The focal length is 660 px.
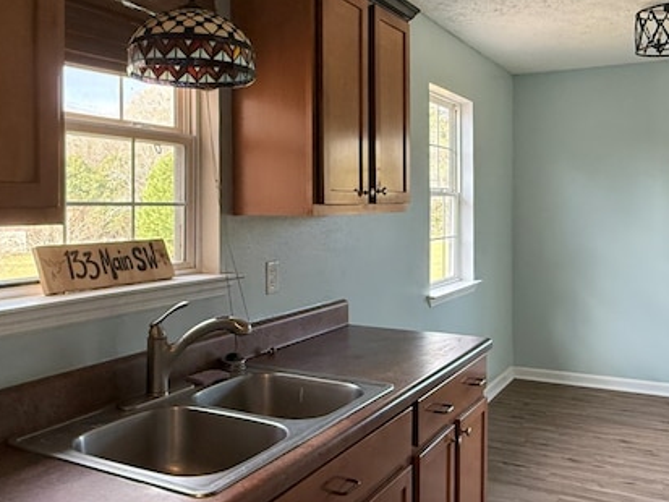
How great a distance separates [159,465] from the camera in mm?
1649

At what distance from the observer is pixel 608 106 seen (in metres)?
5.12

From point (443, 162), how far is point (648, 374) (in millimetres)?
2418

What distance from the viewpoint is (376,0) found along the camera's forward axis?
240cm

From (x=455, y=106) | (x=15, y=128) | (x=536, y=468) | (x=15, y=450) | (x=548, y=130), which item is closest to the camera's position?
(x=15, y=128)

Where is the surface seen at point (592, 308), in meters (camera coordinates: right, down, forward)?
(2.06, 0.45, 5.32)

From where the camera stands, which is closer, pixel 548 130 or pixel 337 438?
pixel 337 438

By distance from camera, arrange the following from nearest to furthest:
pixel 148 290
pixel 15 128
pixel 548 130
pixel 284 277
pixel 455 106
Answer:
pixel 15 128 < pixel 148 290 < pixel 284 277 < pixel 455 106 < pixel 548 130

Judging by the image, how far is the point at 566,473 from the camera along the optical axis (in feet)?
11.8

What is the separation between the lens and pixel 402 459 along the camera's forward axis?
6.19 feet

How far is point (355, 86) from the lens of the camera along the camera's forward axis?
229cm

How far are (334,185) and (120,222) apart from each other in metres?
0.69

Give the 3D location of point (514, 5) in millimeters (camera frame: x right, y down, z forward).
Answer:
(984, -1345, 3555)

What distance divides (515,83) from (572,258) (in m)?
1.52

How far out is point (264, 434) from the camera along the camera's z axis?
1.57 metres

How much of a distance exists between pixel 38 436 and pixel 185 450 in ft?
1.17

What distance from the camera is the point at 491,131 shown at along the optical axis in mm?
4939

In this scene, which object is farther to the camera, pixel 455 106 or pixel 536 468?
pixel 455 106

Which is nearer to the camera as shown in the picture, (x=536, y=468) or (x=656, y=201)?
(x=536, y=468)

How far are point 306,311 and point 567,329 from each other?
3.48 m

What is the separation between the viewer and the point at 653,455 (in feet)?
12.7

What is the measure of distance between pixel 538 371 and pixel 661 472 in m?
1.88

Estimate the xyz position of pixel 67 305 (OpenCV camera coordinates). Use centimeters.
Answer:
(-65, 13, 161)
